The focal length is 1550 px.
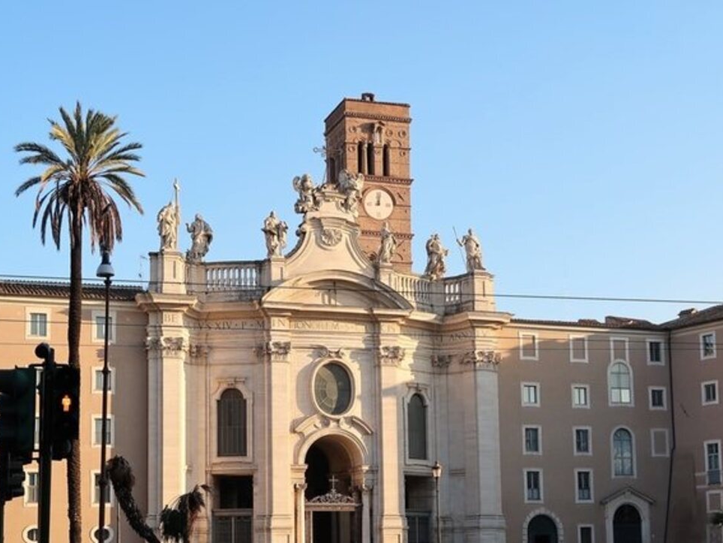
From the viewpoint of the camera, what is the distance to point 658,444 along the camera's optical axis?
260ft

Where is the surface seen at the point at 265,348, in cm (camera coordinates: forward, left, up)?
(7127, 439, -351)

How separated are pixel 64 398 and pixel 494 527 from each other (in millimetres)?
55802

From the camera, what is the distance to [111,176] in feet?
184

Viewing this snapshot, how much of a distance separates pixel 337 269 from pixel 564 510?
1671cm

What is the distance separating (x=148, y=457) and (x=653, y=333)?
27.0m

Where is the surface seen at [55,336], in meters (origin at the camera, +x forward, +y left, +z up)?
(68.07, 13.41, -2.82)

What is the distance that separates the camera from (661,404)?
79.4 metres

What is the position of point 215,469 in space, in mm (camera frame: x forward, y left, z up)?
(70845, 6649, -8991)

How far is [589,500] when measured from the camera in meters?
77.3

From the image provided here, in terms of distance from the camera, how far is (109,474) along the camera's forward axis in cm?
5814

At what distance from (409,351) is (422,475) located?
235 inches

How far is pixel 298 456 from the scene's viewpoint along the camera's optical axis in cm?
7089

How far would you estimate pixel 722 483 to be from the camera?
249 feet

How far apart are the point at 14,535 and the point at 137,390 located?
837 cm

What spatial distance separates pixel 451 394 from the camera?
76.0 metres

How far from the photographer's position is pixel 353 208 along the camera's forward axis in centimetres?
7532

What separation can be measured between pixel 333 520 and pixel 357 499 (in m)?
2.71
